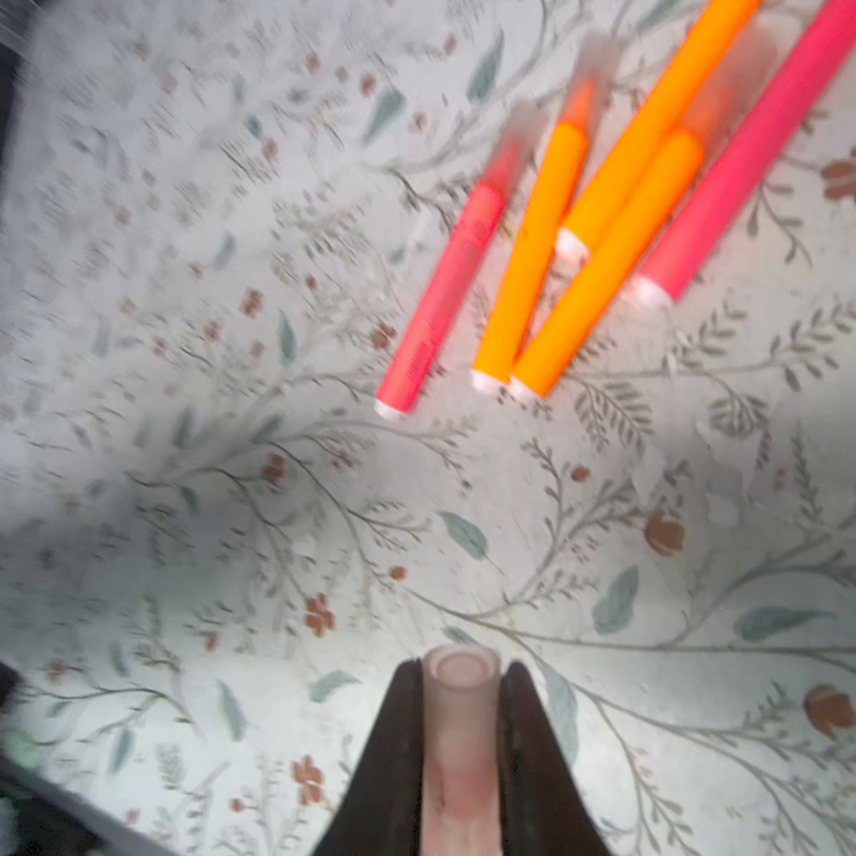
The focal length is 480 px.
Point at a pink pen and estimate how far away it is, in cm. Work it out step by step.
Pixel: (472, 231)
Edges: (386, 418), (533, 104)
Size in the image = sqrt((533 - 386)^2 + (418 - 104)^2) = 347 px
Real size ≈ 14.0 cm
Depth = focal length * real size / size in the image = 480 * 14.0 / 347 = 19.4 cm
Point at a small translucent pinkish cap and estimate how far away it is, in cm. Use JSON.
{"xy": [524, 124], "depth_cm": 20.3}
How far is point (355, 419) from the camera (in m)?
0.227
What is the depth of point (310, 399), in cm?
24.4
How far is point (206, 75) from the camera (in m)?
0.349
